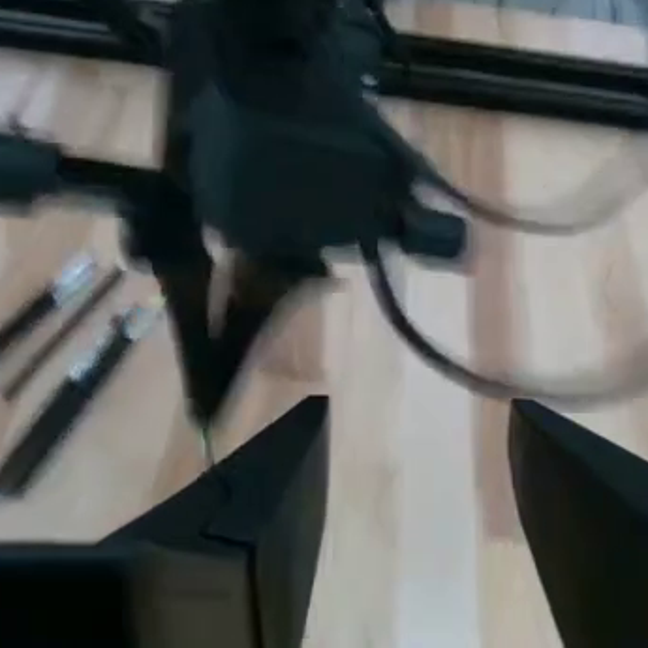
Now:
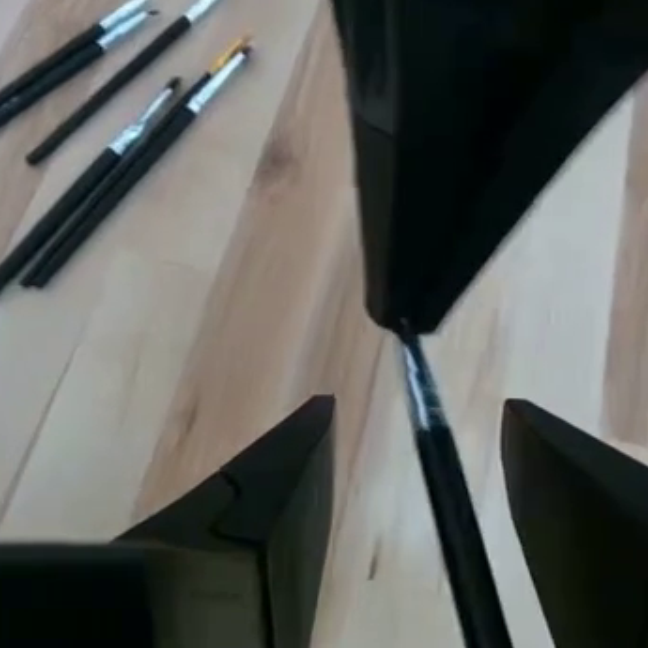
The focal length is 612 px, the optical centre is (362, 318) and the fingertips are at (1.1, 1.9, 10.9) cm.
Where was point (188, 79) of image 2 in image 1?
[124, 314]
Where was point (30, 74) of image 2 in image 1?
[1, 330]
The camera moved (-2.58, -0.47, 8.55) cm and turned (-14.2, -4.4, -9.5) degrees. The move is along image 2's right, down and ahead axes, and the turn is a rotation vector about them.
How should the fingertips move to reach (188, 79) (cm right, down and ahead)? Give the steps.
Same point in image 1: (124, 314)
Lens distortion: small
Without the rotation = (124, 314) rotated by (14.2, 4.4, 9.5) degrees = (185, 125)
Disparity in y = 125 - 79 = 46 px
Pixels from centre = 125 - 318 = -193 px
Depth = (focal length × move down - pixels from centre × move ahead) / disparity = (612 × (-0.47) - (-193) × 8.55) / 46 = (-287.64 - (-1650.15)) / 46 = 1362.51 / 46 = 29.6 cm
Right of the camera = (x - centre x) × depth / focal length = (188 - 362) × 29.6 / 612 = -8.4 cm
Down from the camera = (y - centre y) × depth / focal length = (79 - 318) × 29.6 / 612 = -11.6 cm
From the fingertips = (right, down, depth) - fingertips = (-8.4, -11.6, 29.6) - (1.1, 1.9, 10.9) = (-9.5, -13.5, 18.7) cm
Between the fingers? no
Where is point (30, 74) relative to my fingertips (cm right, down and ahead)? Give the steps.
Same point in image 1: (1, 330)
Lens distortion: small
Without the rotation = (1, 330) rotated by (14.2, 4.4, 9.5) degrees = (65, 123)
Disparity in y = 123 - 74 = 49 px
Pixels from centre = 123 - 318 = -195 px
Depth = (focal length × move down - pixels from centre × move ahead) / disparity = (612 × (-0.47) - (-195) × 8.55) / 49 = (-287.64 - (-1667.25)) / 49 = 1379.61 / 49 = 28.2 cm
Right of the camera ≈ -15.5 cm
Down from the camera ≈ -11.4 cm
From the fingertips = (right, down, depth) - fingertips = (-15.5, -11.4, 28.2) - (1.1, 1.9, 10.9) = (-16.6, -13.3, 17.3) cm
Between the fingers? no
